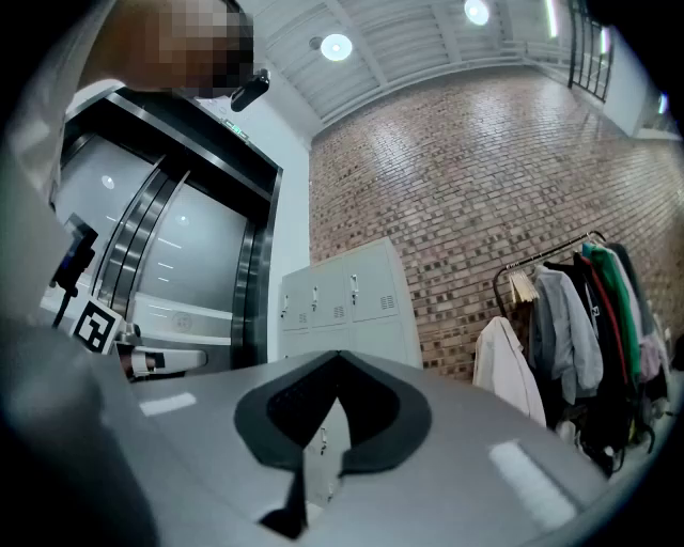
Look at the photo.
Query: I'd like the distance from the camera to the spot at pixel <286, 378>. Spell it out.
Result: Sixty-four millimetres.
